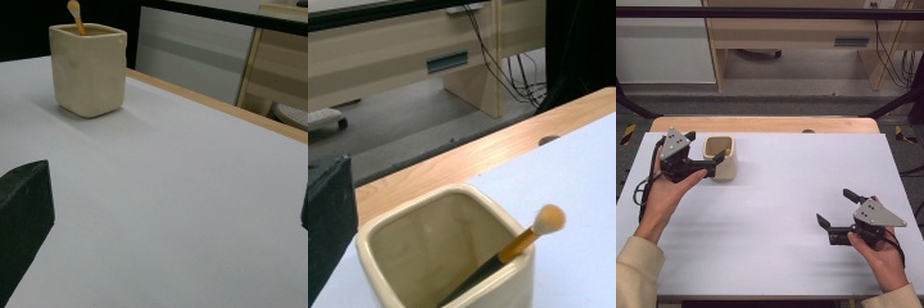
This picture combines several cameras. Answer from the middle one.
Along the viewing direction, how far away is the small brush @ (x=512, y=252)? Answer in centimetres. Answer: The small brush @ (x=512, y=252) sits about 17.0 cm away.
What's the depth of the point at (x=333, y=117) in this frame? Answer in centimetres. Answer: Maybe 173.8 cm.
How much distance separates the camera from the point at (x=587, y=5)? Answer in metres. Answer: Roughly 1.312 m.
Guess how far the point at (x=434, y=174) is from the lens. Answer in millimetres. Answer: Looks like 445 mm.
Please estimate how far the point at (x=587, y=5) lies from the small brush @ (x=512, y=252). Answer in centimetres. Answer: The distance is about 140.4 cm.
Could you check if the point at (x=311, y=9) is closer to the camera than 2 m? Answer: Yes.
